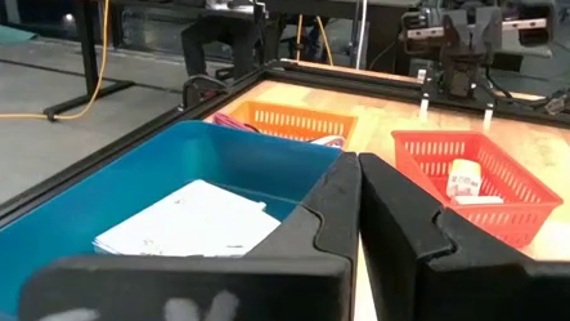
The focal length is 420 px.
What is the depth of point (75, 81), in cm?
320.6
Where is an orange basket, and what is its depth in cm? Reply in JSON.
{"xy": [511, 219], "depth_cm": 36.3}
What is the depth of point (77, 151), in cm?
222.1
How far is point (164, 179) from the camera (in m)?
0.406
